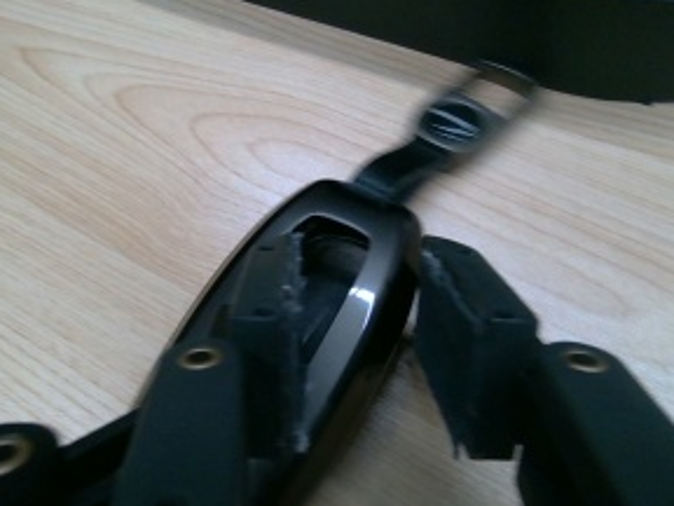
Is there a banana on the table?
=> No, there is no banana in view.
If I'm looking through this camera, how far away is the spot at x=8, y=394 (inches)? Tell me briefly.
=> Around 4 in.
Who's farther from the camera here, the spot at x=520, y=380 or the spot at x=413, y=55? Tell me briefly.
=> Probably the spot at x=413, y=55.
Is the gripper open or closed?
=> It is open.
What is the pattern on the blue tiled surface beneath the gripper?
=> The surface isn't blue tile; it is light brown with a wood grain pattern.
